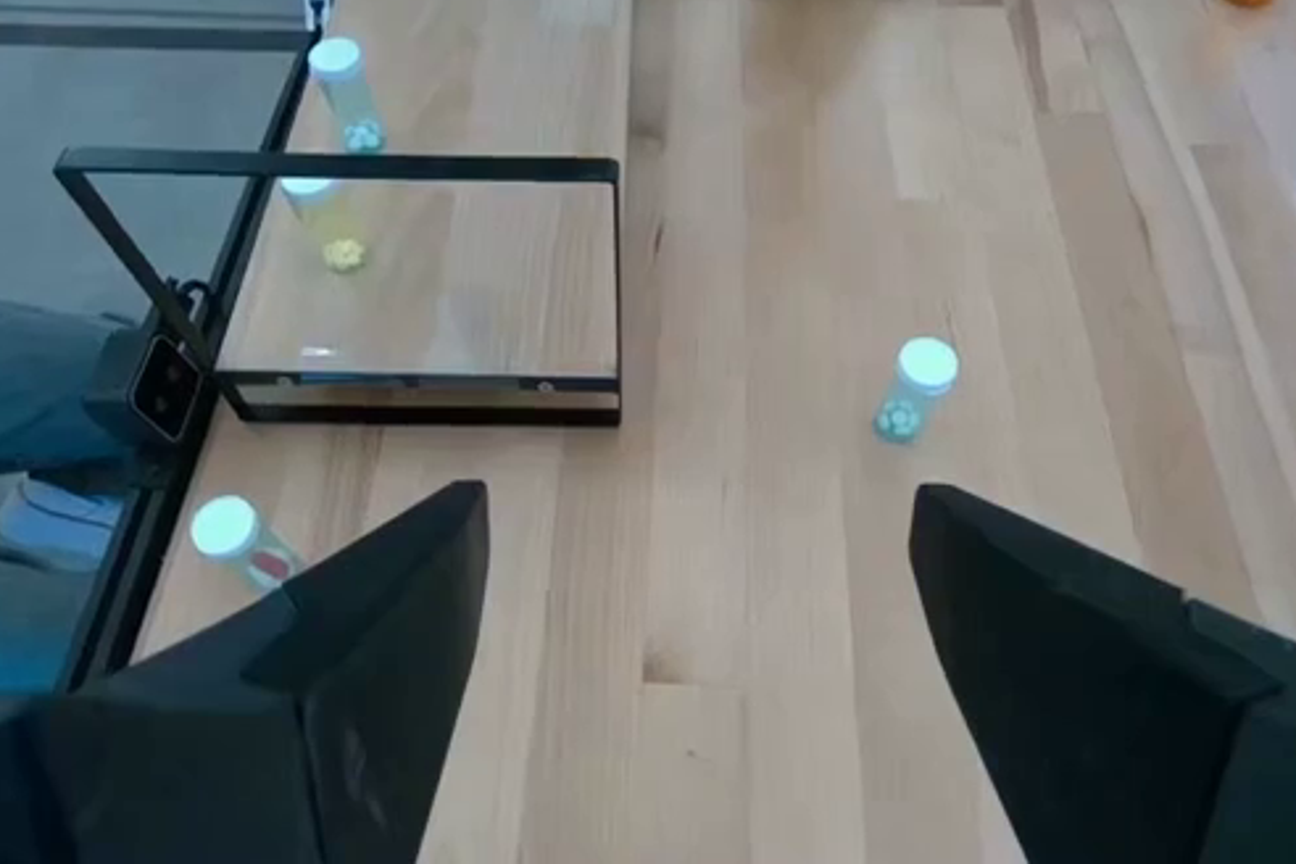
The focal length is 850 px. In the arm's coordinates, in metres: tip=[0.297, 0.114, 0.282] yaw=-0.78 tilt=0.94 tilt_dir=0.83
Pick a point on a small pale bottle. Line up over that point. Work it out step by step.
Small pale bottle: at (235, 538)
Where the gripper would land: (680, 808)
Offset right in the picture ≈ -0.185 m
Offset up in the picture ≈ 0.094 m
Picture right, in the arm's axes = (cos(yaw), sin(yaw)) = (cos(-0.78), sin(-0.78)) = (0.711, -0.703)
Picture up, in the arm's axes = (-sin(yaw), cos(yaw)) = (0.703, 0.711)
Move = offset right × picture right + offset up × picture up = -0.185 × (0.711, -0.703) + 0.094 × (0.703, 0.711) = (-0.065, 0.197) m
Target = tip + move = (0.297, 0.114) + (-0.065, 0.197) = (0.232, 0.311) m
Length of the move = √((-0.065)² + 0.197²) = 0.207 m
Already lined up (within 0.02 m)? 0.207 ≥ 0.02, so no
